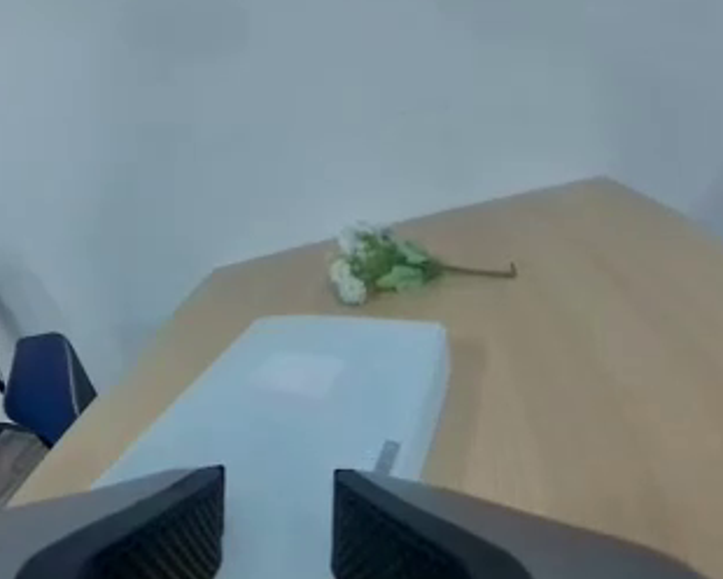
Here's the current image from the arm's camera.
Given pixel column 404, row 271 and pixel column 516, row 45, the farther one from the lens is pixel column 516, row 45.
As the crow flies, pixel column 516, row 45 to pixel column 232, row 472 is 849 millimetres.
Pixel column 232, row 472 lies at roughly 240 millimetres from the camera.
In this photo, of pixel column 334, row 426 and pixel column 274, row 115, the more distant one is pixel column 274, row 115.
The vector from pixel column 334, row 426 to pixel column 563, row 402 has a length of 204 millimetres.
In this image, the depth of pixel column 439, row 229 is roughly 703 millimetres.
Pixel column 563, row 402 sits 300 millimetres from the camera.
